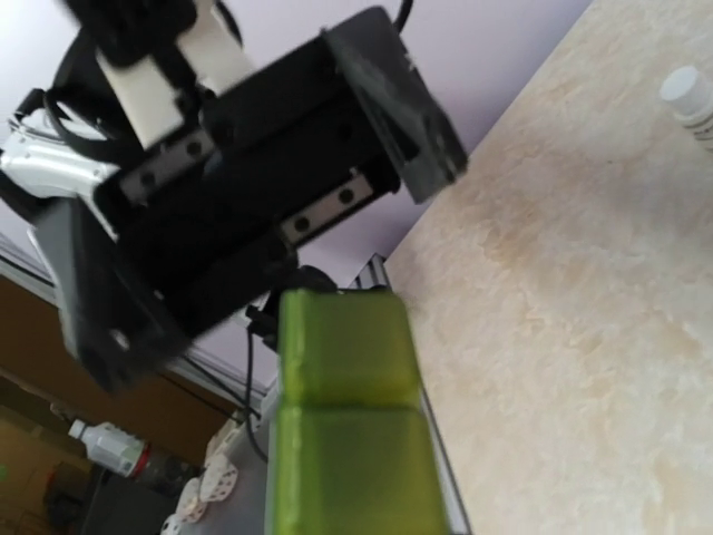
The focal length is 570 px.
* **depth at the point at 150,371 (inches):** 6.2
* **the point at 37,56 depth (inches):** 24.5
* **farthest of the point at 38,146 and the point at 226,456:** point at 226,456
